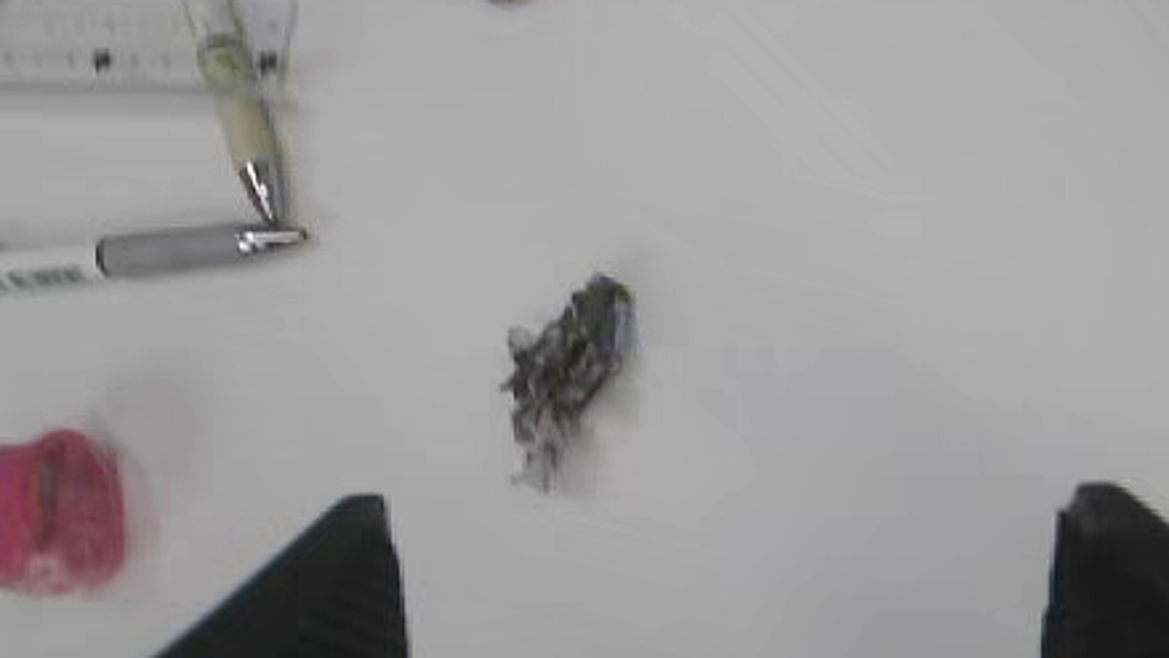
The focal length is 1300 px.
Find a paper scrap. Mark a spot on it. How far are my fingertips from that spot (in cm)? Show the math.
Where the fingertips would meet: at (717, 527), depth ≈ 12.1 cm
Paper scrap: at (568, 374), depth ≈ 31.7 cm
Ahead = object depth - fingertip depth = 31.7 - 12.1 = 19.6 cm
Right of the fingertips ≈ -3.8 cm
Down from the fingertips ≈ 0.4 cm
Straight-line distance = √(ahead² + right² + down²) = √(19.6² + (-3.8)² + 0.4²) = 20.0 cm
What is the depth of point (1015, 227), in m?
0.32
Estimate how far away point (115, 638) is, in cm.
33.7
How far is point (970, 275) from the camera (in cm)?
31.9
